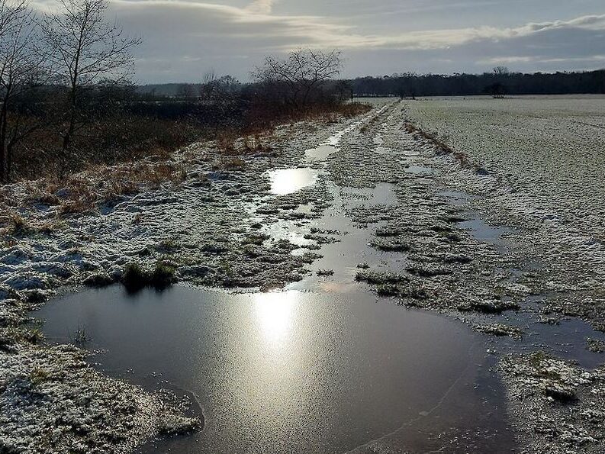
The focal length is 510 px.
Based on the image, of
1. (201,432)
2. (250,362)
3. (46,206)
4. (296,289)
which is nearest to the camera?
(201,432)

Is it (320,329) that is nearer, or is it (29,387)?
(29,387)

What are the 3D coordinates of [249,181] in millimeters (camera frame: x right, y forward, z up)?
(-1520, 14354, 1280)

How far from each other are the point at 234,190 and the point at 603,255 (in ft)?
27.5

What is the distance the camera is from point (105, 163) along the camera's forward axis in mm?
17269

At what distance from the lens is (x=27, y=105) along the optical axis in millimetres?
16885

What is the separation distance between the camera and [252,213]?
36.4 ft

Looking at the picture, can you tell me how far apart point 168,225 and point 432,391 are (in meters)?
6.57

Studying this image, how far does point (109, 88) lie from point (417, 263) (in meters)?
14.6

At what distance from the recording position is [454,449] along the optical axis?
12.8ft

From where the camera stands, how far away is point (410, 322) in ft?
20.0

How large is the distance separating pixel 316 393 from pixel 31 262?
17.1 ft

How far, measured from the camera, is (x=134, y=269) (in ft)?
24.3

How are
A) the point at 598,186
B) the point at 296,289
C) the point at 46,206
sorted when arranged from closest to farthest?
the point at 296,289
the point at 46,206
the point at 598,186

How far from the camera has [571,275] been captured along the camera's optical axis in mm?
7282

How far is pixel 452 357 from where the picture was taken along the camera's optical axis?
17.3 feet

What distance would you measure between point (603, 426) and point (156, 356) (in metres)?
4.10

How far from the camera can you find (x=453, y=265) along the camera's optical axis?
7893mm

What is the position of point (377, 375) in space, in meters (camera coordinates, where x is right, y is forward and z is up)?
(0.72, 4.92, -1.44)

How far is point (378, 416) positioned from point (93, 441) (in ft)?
7.56

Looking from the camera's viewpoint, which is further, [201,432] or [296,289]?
[296,289]

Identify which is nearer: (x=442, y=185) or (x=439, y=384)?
(x=439, y=384)

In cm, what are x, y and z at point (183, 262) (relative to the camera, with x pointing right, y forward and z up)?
(-188, 793, -55)
